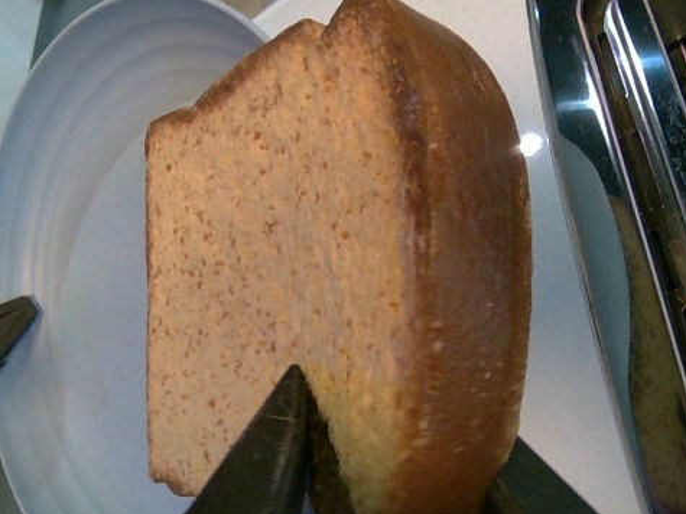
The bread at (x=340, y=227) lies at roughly 84 mm from the camera.
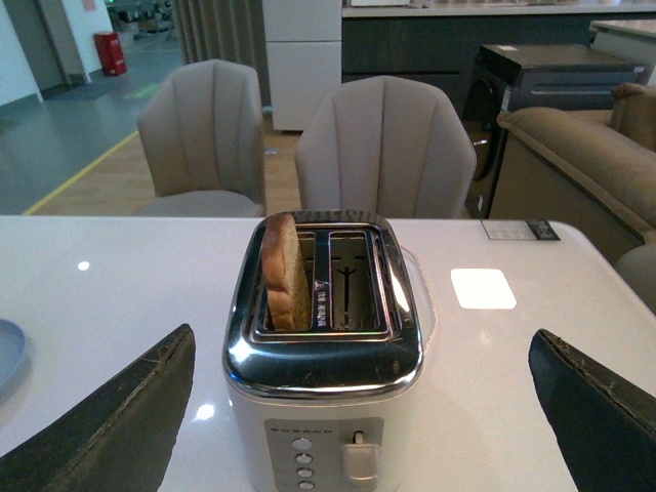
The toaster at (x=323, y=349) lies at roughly 295 mm from the camera.
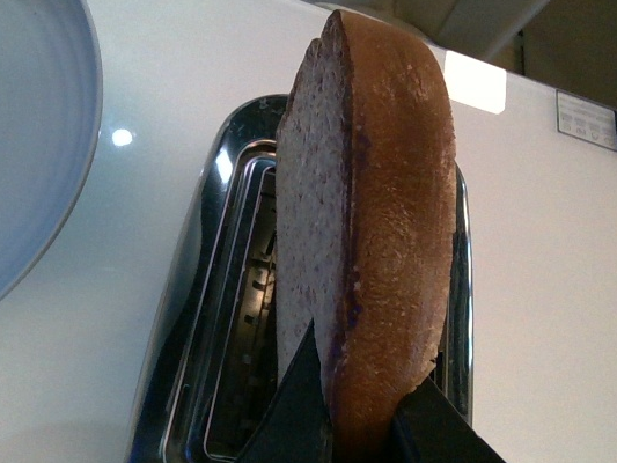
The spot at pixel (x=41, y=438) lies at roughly 338 mm from the camera.
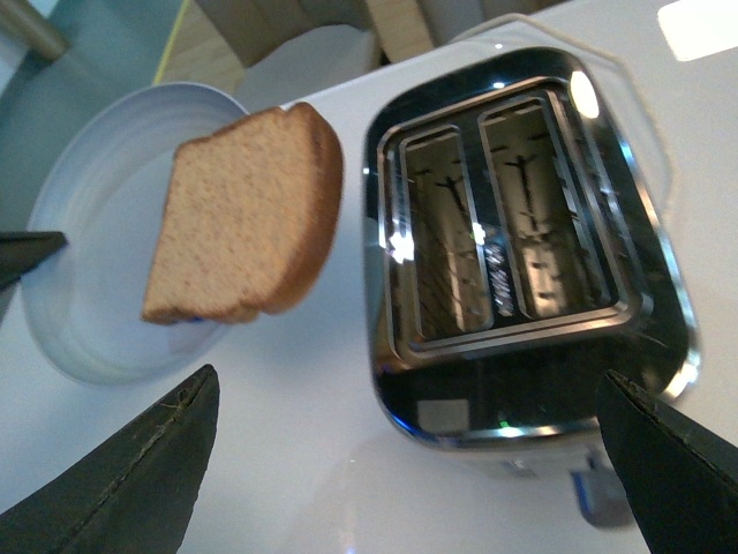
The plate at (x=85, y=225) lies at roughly 341 mm from the camera.
